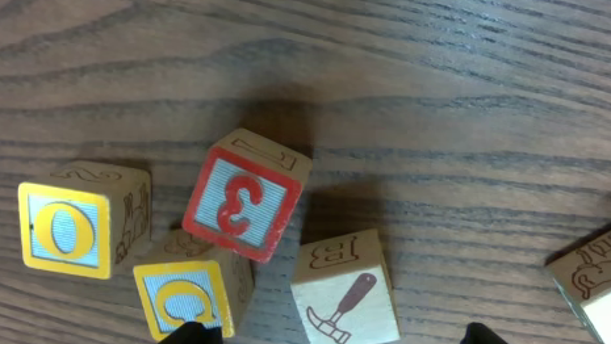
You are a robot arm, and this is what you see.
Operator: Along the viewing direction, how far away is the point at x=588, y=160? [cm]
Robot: 14.4
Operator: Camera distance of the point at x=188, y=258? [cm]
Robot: 13.9
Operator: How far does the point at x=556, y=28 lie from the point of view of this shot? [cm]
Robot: 13.5
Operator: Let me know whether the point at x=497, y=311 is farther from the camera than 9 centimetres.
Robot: yep
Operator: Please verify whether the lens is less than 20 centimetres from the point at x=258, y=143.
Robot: yep
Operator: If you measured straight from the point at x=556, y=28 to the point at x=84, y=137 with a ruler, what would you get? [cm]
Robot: 16.8
